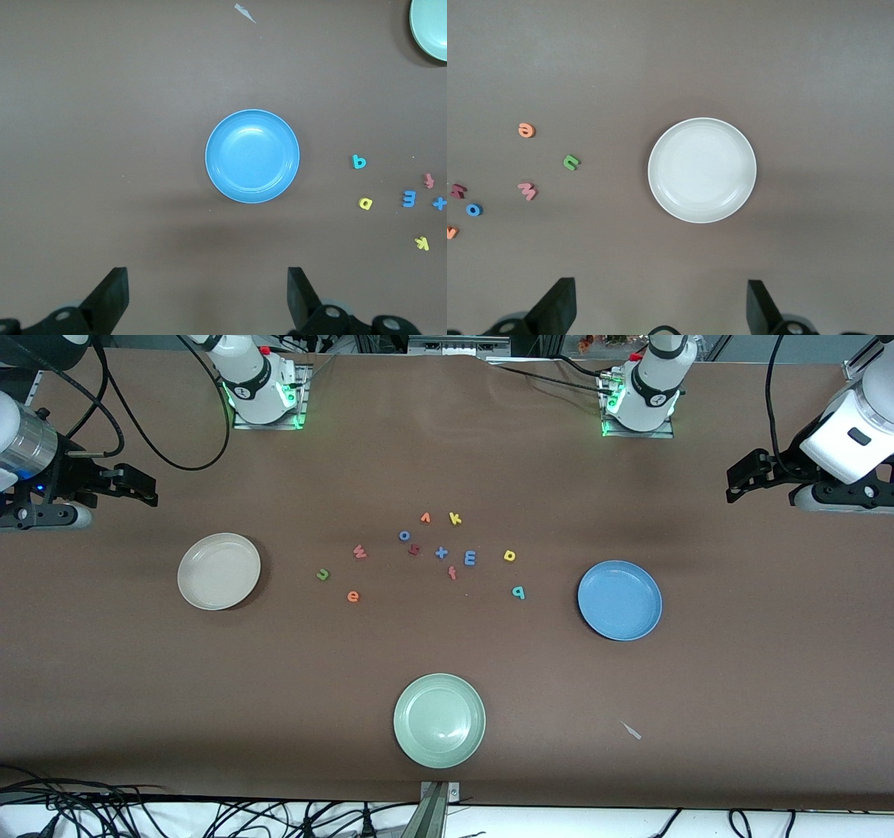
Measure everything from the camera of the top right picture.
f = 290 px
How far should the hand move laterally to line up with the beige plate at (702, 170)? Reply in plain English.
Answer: In the left-right direction, the beige plate at (702, 170) is displaced from the claw by 2.0 in right.
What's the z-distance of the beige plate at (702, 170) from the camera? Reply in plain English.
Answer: The distance between the lens and the beige plate at (702, 170) is 21.7 in.
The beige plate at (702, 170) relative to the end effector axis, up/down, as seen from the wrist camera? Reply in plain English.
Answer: The up/down offset of the beige plate at (702, 170) from the tool axis, in the gripper's own frame, is 1.3 in up.
